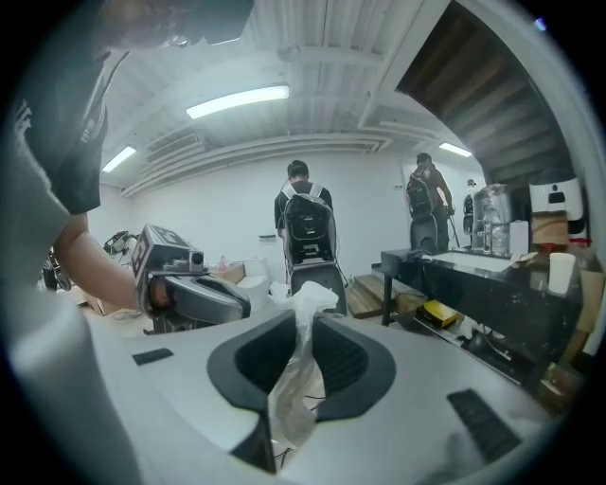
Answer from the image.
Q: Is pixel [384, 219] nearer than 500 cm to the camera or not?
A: Yes.
